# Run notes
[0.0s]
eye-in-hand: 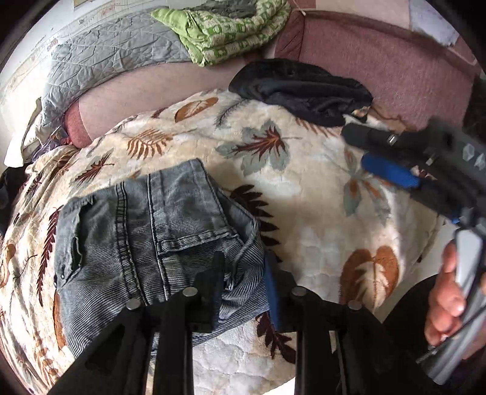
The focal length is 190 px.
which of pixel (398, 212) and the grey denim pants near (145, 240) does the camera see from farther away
pixel (398, 212)
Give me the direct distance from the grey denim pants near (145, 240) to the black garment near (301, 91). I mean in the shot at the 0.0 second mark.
about 18.2 inches
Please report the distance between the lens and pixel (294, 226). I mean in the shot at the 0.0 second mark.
about 8.3 inches
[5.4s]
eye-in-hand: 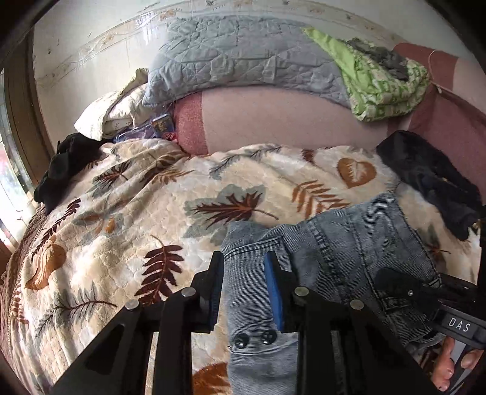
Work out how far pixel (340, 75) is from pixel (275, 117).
about 9.6 inches
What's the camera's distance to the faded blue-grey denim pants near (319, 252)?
about 6.8 inches
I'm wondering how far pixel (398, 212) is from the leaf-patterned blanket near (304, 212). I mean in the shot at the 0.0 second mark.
about 6.2 inches
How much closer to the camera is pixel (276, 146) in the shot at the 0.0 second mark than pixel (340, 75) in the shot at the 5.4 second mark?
2.4 inches
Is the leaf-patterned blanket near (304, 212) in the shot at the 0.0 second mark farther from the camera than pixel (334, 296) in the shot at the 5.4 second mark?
yes
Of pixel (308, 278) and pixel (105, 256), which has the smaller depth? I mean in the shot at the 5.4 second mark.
pixel (308, 278)
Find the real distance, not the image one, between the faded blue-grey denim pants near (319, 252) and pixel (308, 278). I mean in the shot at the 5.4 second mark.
about 1.2 inches
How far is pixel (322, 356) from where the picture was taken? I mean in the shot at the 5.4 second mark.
about 1.6 inches
